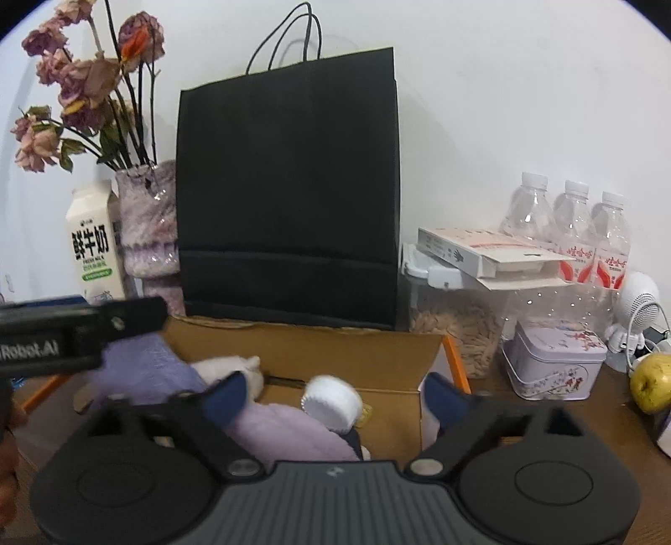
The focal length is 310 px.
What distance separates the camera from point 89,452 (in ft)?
0.157

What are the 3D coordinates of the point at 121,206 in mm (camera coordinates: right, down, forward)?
(-281, -126, 323)

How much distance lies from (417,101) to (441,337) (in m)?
0.279

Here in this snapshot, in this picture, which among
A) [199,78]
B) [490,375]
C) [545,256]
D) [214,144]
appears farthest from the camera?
[199,78]

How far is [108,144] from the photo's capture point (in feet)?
0.978

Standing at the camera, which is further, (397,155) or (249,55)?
(249,55)

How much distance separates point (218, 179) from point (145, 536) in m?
0.331

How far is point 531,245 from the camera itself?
0.940ft

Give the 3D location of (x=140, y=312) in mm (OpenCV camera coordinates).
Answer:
(-93, 5, 128)

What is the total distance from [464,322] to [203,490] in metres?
0.293

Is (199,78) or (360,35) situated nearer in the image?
(360,35)

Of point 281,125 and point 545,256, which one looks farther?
point 281,125

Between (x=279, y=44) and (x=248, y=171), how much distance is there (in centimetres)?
22.3

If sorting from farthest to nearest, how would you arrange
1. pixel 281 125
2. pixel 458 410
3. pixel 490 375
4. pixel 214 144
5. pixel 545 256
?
pixel 490 375
pixel 214 144
pixel 281 125
pixel 545 256
pixel 458 410

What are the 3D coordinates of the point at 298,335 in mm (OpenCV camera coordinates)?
(-35, 31, 290)

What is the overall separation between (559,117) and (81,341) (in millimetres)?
486

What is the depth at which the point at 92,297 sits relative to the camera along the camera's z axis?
347mm

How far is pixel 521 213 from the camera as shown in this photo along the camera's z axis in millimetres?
315

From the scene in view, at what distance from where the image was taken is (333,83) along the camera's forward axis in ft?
0.754

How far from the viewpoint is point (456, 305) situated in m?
0.290

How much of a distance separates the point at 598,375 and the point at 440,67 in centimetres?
43.7

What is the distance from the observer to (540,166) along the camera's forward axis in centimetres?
30.2

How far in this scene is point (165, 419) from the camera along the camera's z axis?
0.237 feet
